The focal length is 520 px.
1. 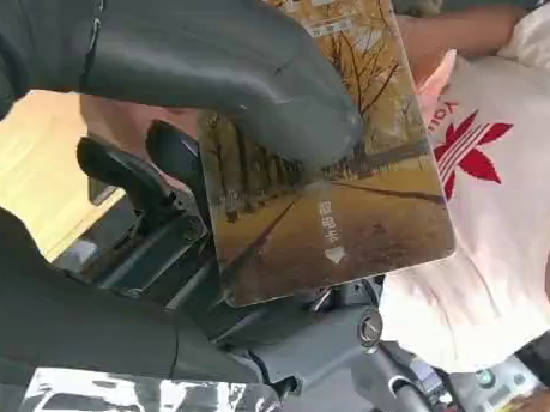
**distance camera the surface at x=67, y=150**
~61.0 cm.

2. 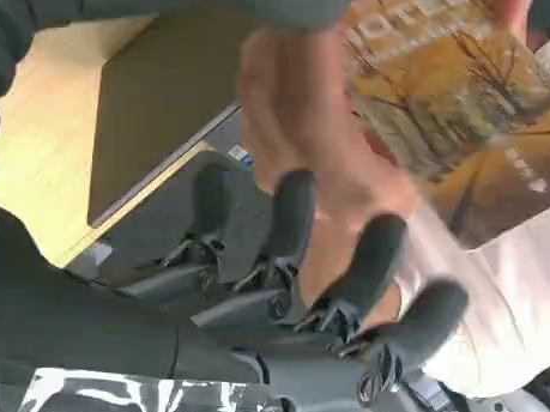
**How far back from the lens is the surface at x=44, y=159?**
~58.9 cm.

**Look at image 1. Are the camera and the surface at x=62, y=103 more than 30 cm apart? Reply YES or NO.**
YES.

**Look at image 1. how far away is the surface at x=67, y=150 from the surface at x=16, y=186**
~6.9 cm.

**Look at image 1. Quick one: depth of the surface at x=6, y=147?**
~57.1 cm.

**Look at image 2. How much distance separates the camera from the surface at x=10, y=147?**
~56.0 cm.

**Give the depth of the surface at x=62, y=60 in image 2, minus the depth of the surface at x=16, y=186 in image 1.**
-10.4 cm.

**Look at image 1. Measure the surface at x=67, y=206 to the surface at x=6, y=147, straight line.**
~12.3 cm.

